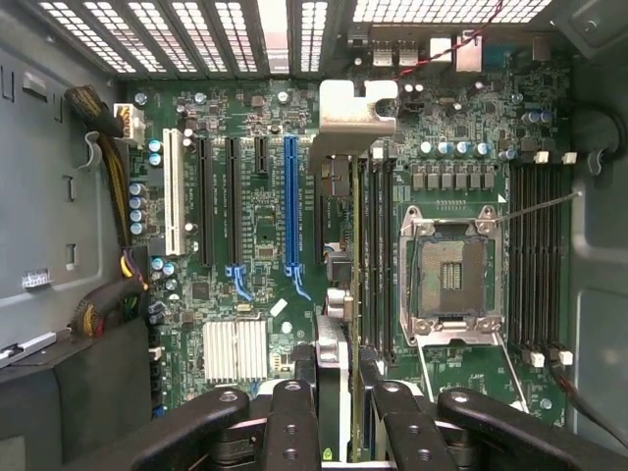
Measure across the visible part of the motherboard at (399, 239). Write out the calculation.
Actual size ≈ 31.6 cm
Edge pixels: (134, 239), (567, 239)
Apparent size = 567 - 134 = 433 px
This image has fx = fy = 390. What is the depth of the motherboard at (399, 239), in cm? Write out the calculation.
Distance = focal length × actual size / apparent size = 390 × 31.6 / 433 = 28.5 cm
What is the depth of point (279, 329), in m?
0.280
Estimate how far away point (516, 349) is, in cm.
27.7
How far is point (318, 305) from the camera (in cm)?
28.0
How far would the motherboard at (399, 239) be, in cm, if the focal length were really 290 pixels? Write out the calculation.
Distance = focal length × actual size / apparent size = 290 × 31.6 / 433 = 21.2 cm
